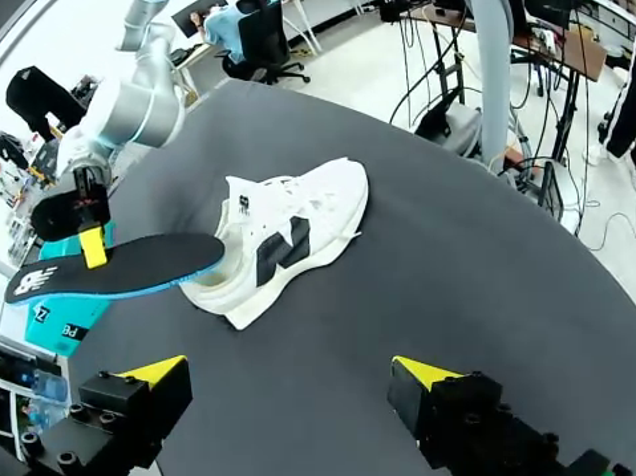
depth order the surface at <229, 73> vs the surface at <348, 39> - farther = The surface at <348, 39>.
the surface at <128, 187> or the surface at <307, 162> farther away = The surface at <128, 187>.
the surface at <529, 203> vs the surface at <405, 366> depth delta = 21 centimetres.
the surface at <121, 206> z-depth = 77 centimetres.
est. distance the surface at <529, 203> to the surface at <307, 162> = 37 centimetres.
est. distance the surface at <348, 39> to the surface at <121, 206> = 312 centimetres.
